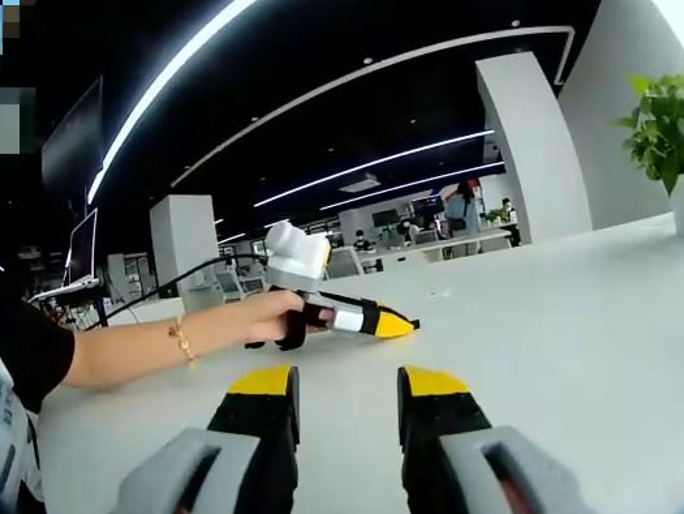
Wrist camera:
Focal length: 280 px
Work out how far the spot at pixel x=276, y=236 is from the camera's viewpoint. Measure in centimeters. -> Estimated at 29.9cm.
distance from camera to the spot at pixel x=300, y=299? Measure in centimeters. -> Around 30.5cm.
Please report the distance between the lens and the spot at pixel x=134, y=343. Measure in centimeters. -> That's 23.9cm.
The spot at pixel x=180, y=422 — depth? Measure in centimeters. -> Close to 20.6cm.
Need to know if the spot at pixel x=312, y=410 is further from the camera than the spot at pixel x=486, y=412. -> yes
